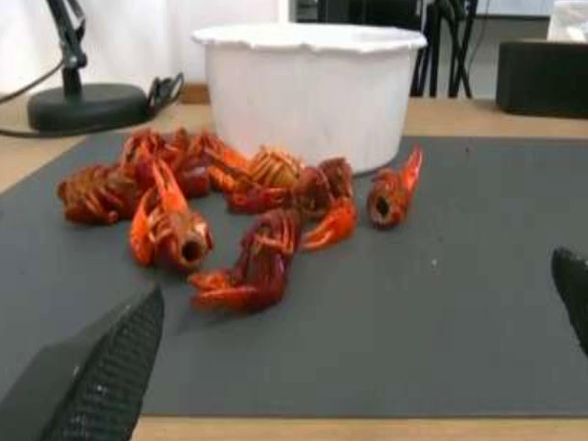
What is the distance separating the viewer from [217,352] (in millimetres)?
223

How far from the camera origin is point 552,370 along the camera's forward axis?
0.683 ft

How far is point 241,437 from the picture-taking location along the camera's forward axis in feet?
0.596

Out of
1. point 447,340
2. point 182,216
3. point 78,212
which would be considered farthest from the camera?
point 78,212

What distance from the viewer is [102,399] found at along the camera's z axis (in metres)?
0.090

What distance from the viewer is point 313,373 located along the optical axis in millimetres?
210

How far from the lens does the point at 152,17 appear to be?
0.732 meters

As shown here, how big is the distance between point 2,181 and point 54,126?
14.4 centimetres

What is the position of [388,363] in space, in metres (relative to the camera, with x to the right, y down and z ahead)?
(0.044, 0.050, 0.214)

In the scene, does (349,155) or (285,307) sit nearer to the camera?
(285,307)

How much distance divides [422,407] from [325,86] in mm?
238

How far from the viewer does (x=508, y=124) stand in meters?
0.607

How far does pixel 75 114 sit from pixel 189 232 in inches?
14.11

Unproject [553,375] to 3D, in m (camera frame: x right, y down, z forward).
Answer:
(0.118, 0.053, 0.206)

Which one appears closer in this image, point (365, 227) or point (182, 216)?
point (182, 216)

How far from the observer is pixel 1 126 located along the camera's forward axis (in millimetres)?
594

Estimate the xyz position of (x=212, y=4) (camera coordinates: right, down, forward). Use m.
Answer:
(-0.116, -0.233, 0.691)

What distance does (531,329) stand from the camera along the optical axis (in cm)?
23.3

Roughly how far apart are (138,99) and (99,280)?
365 mm

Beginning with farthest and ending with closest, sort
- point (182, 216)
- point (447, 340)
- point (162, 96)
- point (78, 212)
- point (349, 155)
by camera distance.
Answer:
point (162, 96)
point (349, 155)
point (78, 212)
point (182, 216)
point (447, 340)

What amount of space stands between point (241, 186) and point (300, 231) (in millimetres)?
100

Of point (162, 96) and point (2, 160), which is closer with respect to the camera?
point (2, 160)

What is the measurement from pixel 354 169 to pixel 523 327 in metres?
0.208
